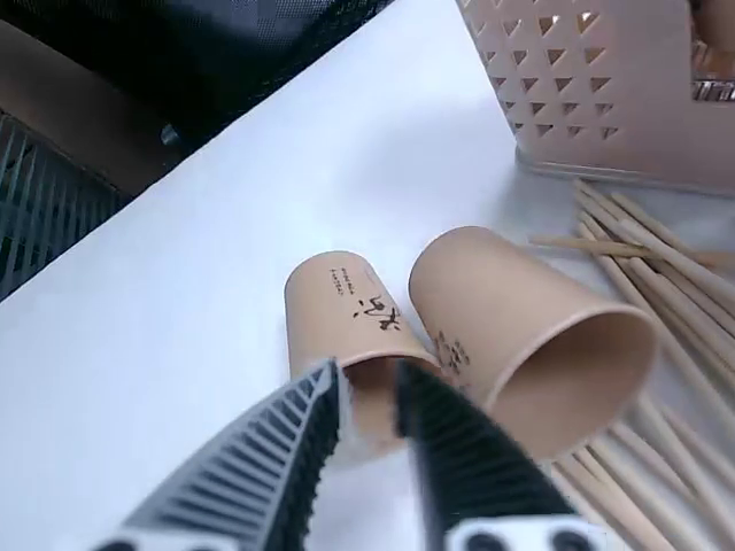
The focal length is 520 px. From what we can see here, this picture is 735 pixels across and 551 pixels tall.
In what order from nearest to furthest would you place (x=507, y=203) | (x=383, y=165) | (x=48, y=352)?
1. (x=507, y=203)
2. (x=383, y=165)
3. (x=48, y=352)

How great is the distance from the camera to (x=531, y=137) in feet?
0.876

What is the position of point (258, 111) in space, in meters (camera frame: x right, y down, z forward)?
(-0.098, -0.146, 0.464)

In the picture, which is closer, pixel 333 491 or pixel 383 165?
pixel 333 491

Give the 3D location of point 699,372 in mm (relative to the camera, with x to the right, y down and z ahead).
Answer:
(127, 37, 200)

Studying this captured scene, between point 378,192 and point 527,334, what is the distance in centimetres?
19.4

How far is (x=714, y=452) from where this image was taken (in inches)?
7.35

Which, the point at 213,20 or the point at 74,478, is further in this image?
the point at 213,20

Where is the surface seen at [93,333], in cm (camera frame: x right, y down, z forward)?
(-22.6, 4.8, 42.7)

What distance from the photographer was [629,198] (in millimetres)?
251

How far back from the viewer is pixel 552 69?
0.219m

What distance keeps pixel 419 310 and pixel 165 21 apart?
58.8 centimetres

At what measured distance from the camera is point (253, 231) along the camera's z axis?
0.386 meters

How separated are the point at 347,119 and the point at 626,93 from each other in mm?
222

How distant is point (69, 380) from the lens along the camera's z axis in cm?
41.2

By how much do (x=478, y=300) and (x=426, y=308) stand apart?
3.4 centimetres

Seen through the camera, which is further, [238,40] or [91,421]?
[238,40]

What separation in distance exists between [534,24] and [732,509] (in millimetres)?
190

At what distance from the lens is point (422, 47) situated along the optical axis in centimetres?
38.9

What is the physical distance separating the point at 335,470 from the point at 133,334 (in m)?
0.221

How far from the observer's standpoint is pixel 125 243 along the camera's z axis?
1.543 ft

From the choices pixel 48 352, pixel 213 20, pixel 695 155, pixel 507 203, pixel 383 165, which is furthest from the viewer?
pixel 213 20

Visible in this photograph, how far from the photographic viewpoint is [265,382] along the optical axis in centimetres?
30.8
